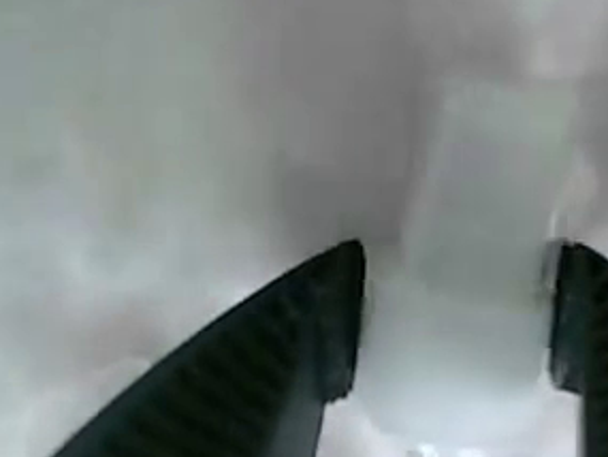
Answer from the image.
Looking at this photo, what's the depth of the spot at [363, 364] (metres)? Answer: 0.126 m
How far do you reckon the spot at [212, 43] is from the spot at [372, 7] (metres)? Answer: 0.019 m
What depth would a depth sensor at the camera report for the spot at [188, 73] (metres)? Answer: 0.114 m
Between the spot at [363, 364] and the spot at [476, 402], what's the distance (metres)? Answer: 0.015 m
What is the distance between the camera and the spot at [476, 402] (metres)? Answer: 0.122 m
What is the depth value of the spot at [564, 270] (metres)? Answer: 0.121 m
